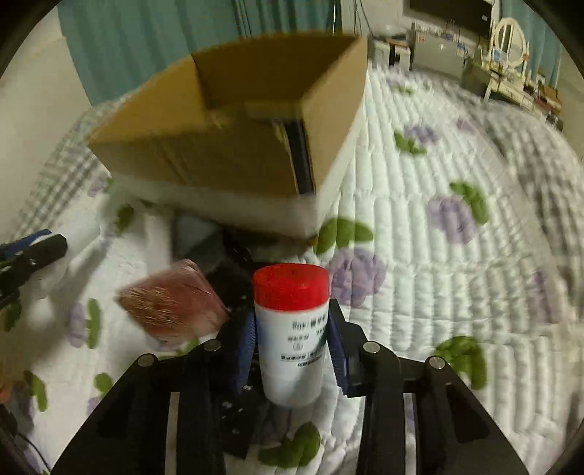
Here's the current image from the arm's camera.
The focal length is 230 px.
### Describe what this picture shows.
A small white bottle with a red cap is between dark gripper fingers above a white quilted cover with a purple and green floral pattern, with an open brown box and several other items behind it.

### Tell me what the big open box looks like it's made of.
The box appears to be made of cardboard.

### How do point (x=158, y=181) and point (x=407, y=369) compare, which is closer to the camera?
Point (x=407, y=369)

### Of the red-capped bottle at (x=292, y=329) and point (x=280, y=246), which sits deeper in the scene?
Point (x=280, y=246)

